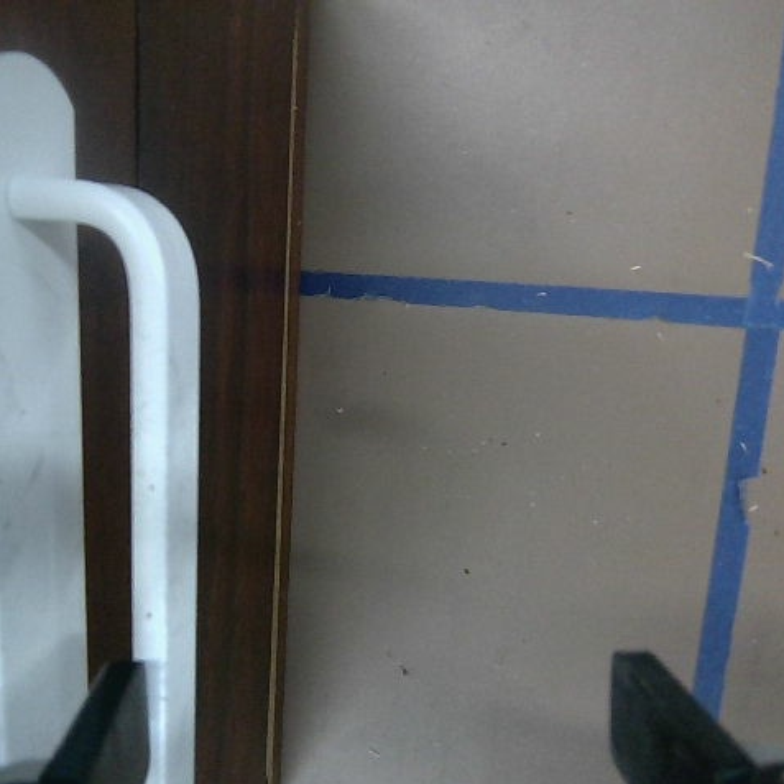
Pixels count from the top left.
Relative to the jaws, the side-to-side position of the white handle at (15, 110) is 6.5 centimetres to the left.
